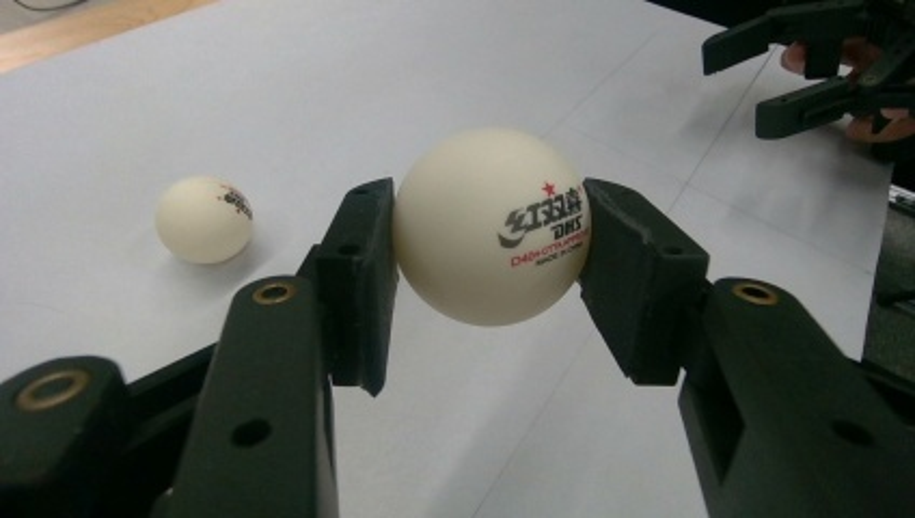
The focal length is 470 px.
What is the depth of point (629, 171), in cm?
29.6
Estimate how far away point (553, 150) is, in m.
0.11
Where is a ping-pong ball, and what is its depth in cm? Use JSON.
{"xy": [490, 206], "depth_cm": 9.6}
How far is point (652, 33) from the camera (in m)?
0.43
